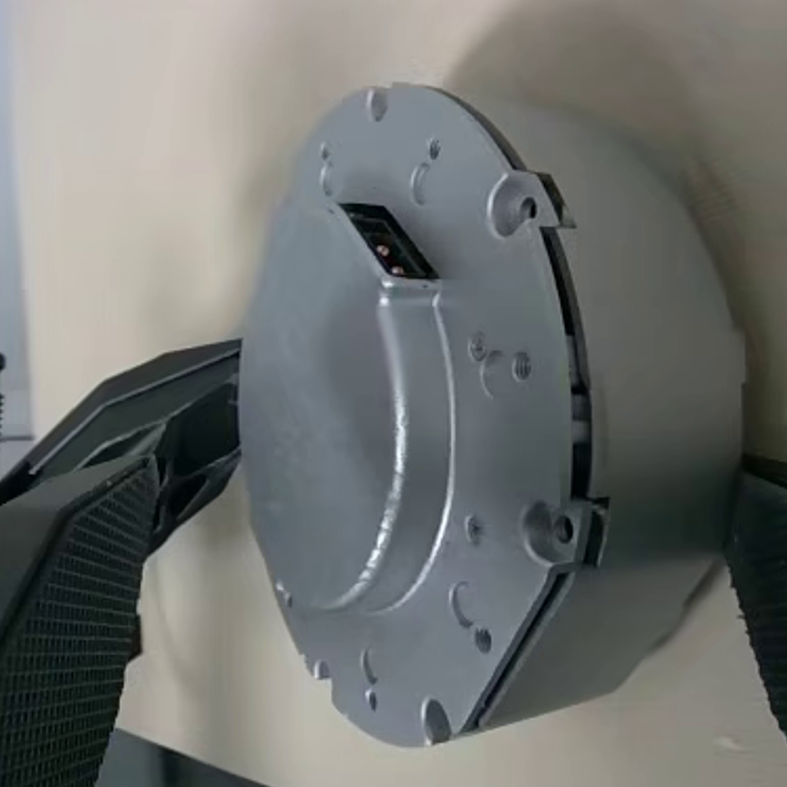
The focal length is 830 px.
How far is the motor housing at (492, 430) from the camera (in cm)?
8.9
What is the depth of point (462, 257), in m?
0.091
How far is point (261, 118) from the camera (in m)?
0.215
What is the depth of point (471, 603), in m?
0.092
